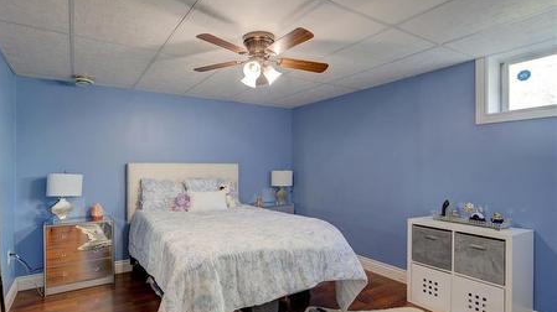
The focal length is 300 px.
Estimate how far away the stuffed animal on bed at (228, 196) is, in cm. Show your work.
Endpoints: (223, 182), (234, 206)
Real span ≈ 35.8 cm
Apparent span = √((234 − 223)² + (206 − 182)²) = 26 px
Distance = focal length × real span / apparent span = 300 × 35.8 / 26 = 413.1 cm
